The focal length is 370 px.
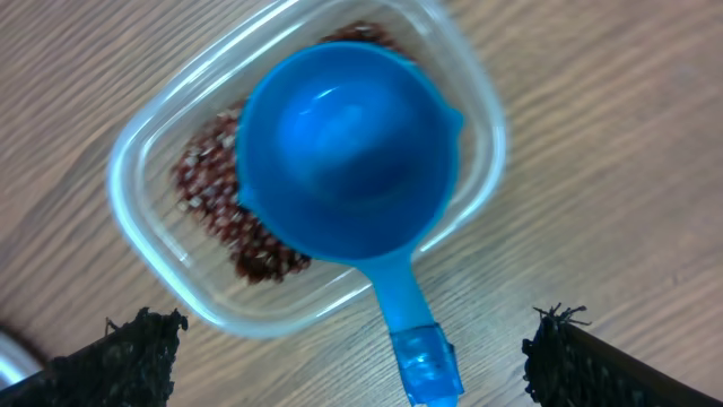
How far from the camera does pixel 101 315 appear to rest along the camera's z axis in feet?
0.78

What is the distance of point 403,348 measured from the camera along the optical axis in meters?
0.16

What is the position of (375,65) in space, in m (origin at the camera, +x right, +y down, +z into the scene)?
(0.007, -0.054, 0.143)

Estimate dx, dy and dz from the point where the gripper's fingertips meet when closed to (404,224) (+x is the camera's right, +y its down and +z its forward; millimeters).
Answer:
(20, -25, 64)

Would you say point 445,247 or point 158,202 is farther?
point 445,247

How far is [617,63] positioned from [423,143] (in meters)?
0.15

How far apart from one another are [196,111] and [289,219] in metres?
0.06

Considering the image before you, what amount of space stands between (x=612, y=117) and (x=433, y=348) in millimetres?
180

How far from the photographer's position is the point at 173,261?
0.16 meters

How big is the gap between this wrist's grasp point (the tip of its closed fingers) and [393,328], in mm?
68

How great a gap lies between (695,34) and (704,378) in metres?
0.24

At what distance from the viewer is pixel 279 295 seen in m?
0.19

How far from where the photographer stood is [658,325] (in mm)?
255

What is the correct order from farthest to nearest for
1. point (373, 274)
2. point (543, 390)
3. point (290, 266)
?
point (290, 266), point (373, 274), point (543, 390)

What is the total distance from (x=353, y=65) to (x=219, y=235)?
0.11m

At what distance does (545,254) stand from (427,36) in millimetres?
167

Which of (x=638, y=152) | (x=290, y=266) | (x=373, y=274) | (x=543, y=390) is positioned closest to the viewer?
(x=543, y=390)

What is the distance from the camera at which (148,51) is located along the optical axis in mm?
204

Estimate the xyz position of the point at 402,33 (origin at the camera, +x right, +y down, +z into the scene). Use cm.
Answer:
(2.0, -7.7, 16.8)

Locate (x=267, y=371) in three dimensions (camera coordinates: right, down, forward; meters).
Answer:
(-0.063, 0.117, 0.252)

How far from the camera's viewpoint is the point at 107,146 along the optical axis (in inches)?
8.43

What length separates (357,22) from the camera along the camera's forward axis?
168 millimetres

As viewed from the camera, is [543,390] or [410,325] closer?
[543,390]

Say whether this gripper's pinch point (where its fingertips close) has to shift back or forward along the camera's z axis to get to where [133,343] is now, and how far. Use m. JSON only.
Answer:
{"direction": "back", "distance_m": 0.017}

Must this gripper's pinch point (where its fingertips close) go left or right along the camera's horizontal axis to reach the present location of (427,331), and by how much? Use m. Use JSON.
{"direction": "right", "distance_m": 0.030}

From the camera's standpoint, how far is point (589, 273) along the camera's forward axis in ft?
0.80

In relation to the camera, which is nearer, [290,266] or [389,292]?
[389,292]
